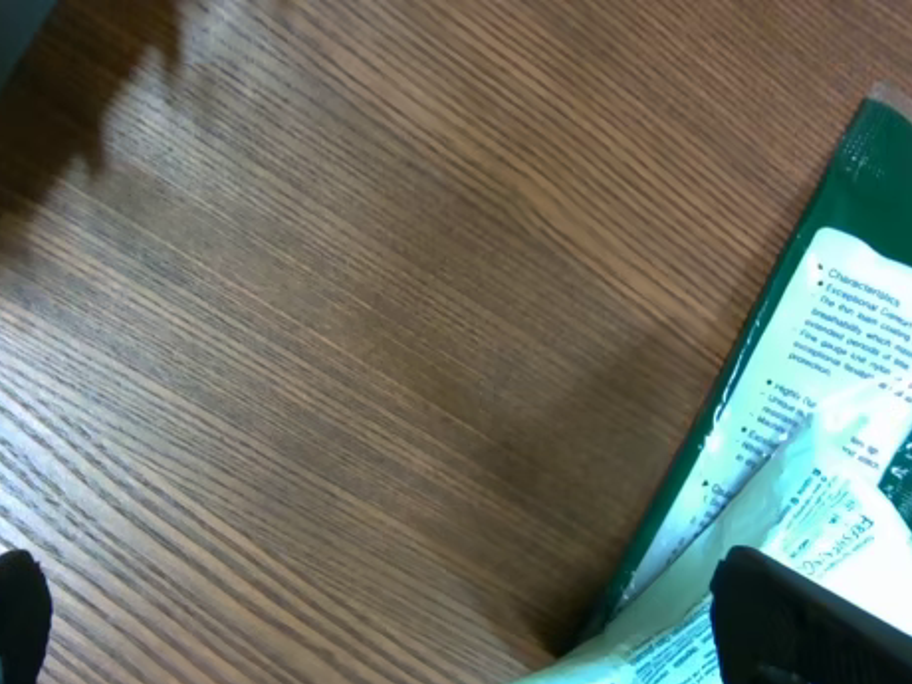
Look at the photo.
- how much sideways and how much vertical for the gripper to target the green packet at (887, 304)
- Right: 14.0 cm and up: 0.8 cm.
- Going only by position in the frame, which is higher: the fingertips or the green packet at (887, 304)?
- The green packet at (887, 304).
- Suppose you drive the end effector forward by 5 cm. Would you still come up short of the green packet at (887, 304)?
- Yes.
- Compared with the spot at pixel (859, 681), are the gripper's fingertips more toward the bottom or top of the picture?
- Top.
